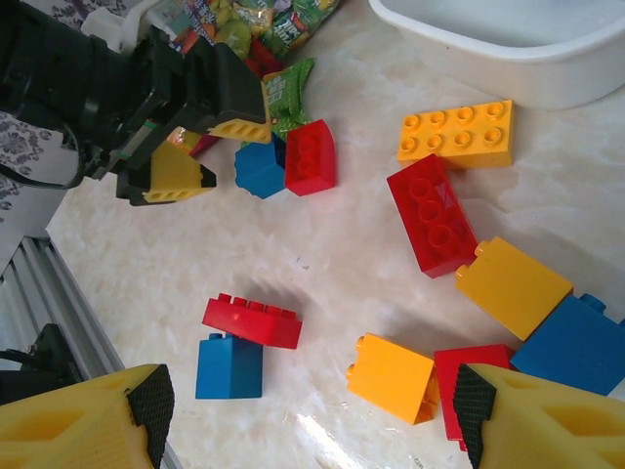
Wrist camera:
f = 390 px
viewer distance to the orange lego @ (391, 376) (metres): 0.189
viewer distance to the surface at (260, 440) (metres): 0.254
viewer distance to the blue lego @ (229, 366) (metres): 0.246
